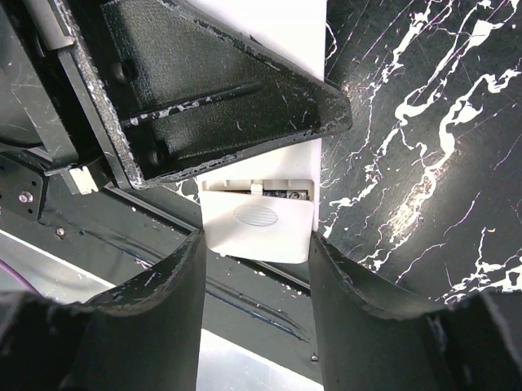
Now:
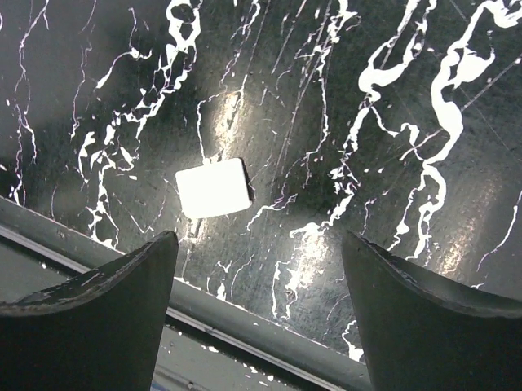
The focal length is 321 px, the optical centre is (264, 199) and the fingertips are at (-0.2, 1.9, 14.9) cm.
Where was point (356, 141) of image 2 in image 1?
[385, 149]
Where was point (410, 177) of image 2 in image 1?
[415, 177]
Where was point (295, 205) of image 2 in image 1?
[337, 185]
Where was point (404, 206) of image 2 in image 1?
[408, 194]
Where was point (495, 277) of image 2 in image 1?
[452, 240]
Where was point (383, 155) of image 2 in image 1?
[401, 160]
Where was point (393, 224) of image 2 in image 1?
[398, 204]
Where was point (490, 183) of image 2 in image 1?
[462, 186]
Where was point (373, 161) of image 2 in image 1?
[394, 163]
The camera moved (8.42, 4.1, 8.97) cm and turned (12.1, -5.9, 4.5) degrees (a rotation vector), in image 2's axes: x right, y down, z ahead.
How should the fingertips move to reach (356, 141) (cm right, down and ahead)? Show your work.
Match in image 1: (385, 149)
Lens distortion: small
With the camera's turn undone = (385, 149) rotated by (-12.1, 5.9, -4.5) degrees = (421, 206)
Parallax in x = 421 - 356 = 65 px
Pixels from centre = 421 - 264 = 157 px
Depth = (focal length * move right - pixels from centre * move ahead) / parallax = (321 * 8.42 - 157 * 8.97) / 65 = (2702.82 - 1408.29) / 65 = 1294.53 / 65 = 19.9 cm
Right of the camera = (x - centre x) * depth / focal length = (356 - 264) * 19.9 / 321 = 5.7 cm
Down from the camera = (y - centre y) * depth / focal length = (141 - 199) * 19.9 / 321 = -3.6 cm
Offset = (right, down, depth) - fingertips = (5.7, -3.6, 19.9) - (-0.2, 1.9, 14.9) = (5.9, -5.5, 5.0) cm
Would closing now pinch that exact spot? no
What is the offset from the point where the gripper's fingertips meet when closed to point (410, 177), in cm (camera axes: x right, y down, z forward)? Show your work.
Match in image 1: (415, 177)
Lens distortion: small
With the camera's turn undone = (415, 177) rotated by (-12.1, 5.9, -4.5) degrees = (459, 232)
Parallax in y = 232 - 177 = 55 px
Pixels from centre = 232 - 199 = 33 px
Depth = (focal length * move down - pixels from centre * move ahead) / parallax = (321 * 4.1 - 33 * 8.97) / 55 = (1316.1 - 296.01) / 55 = 1020.09 / 55 = 18.5 cm
Right of the camera = (x - centre x) * depth / focal length = (410 - 264) * 18.5 / 321 = 8.4 cm
Down from the camera = (y - centre y) * depth / focal length = (177 - 199) * 18.5 / 321 = -1.3 cm
Offset = (right, down, depth) - fingertips = (8.4, -1.3, 18.5) - (-0.2, 1.9, 14.9) = (8.6, -3.2, 3.6) cm
Would closing now pinch that exact spot? no
